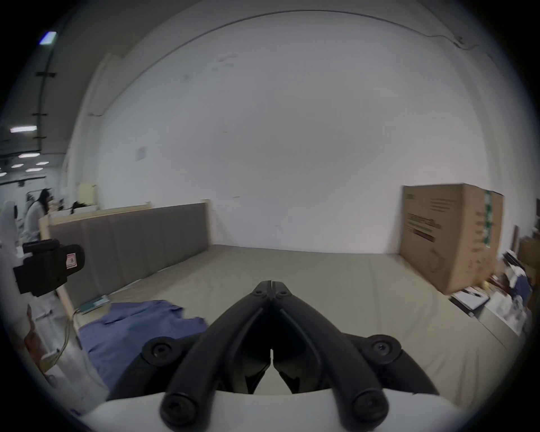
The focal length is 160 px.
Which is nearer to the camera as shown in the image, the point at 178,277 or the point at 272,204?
the point at 178,277

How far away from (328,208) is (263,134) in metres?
0.73

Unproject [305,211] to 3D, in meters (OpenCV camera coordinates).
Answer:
(0.250, -0.037, 1.112)

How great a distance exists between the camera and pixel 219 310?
497 millimetres

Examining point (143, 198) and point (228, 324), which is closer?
point (228, 324)

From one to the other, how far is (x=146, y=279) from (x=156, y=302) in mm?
255

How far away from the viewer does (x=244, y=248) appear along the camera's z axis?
1.21 m

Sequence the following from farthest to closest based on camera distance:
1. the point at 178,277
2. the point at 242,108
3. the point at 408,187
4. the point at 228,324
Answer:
the point at 242,108 → the point at 408,187 → the point at 178,277 → the point at 228,324

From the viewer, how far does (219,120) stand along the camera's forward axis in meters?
1.18

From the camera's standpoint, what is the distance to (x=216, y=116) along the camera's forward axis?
118.5 cm

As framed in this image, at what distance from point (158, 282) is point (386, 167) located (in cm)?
155.5

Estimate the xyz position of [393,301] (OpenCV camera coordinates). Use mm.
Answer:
(495, 341, 458)

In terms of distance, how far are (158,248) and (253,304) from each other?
94.0cm

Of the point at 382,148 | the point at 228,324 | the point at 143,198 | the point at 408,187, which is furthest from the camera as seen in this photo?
the point at 143,198

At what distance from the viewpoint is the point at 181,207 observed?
0.97 metres

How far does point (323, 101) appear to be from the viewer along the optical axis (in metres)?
0.95

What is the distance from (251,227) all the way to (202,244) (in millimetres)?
412

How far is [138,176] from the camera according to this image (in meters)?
1.56

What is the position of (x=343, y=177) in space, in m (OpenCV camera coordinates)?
(0.505, -0.266, 1.010)

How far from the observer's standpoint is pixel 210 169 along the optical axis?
126.5 centimetres

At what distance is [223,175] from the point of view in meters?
1.24

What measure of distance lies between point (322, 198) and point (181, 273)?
39.44 inches

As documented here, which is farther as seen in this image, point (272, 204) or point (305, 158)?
point (272, 204)
